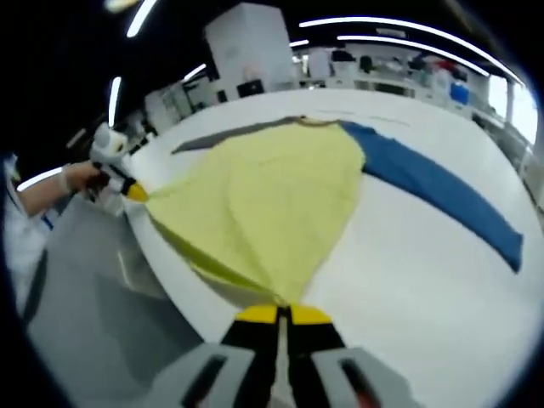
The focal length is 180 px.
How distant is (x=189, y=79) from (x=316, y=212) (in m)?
6.53

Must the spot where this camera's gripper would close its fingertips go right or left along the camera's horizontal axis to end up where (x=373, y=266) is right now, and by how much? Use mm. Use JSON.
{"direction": "right", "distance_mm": 71}

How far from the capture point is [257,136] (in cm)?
39.4

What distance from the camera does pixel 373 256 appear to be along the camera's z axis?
14.4cm

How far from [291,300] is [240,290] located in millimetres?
48

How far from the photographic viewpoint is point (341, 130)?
33.2 centimetres

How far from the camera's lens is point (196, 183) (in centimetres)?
30.3

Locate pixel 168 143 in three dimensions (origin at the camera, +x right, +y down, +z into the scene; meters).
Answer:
(-0.581, -0.399, 0.734)

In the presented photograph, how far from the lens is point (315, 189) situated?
21.8 cm

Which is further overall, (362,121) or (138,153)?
(138,153)

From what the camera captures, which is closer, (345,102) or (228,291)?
(228,291)

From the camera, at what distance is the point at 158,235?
8.98 inches

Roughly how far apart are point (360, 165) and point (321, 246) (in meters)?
0.14

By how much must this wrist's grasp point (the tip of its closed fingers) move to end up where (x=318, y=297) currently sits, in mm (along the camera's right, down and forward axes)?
(19, 7, 4)

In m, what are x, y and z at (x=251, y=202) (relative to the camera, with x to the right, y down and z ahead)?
(-0.037, -0.022, 0.227)

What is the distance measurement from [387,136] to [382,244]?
0.928 ft

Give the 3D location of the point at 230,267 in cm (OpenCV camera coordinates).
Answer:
(-4.8, 4.7, 16.5)

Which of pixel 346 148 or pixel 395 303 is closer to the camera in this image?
pixel 395 303

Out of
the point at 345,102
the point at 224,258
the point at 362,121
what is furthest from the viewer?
the point at 345,102

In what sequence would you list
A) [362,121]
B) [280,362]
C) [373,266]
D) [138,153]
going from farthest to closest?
[138,153] > [362,121] > [373,266] > [280,362]

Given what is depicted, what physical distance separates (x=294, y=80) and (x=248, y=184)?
2750mm

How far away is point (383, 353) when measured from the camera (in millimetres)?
86

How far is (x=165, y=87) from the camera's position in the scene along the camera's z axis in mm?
3609

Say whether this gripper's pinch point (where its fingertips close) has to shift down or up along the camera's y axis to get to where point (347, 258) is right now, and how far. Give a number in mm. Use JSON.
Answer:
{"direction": "up", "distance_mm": 20}

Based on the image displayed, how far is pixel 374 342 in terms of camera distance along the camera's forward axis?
9.4 centimetres

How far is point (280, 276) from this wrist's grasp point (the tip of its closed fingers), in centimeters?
2.4

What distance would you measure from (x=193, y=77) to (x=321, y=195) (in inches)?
251.05
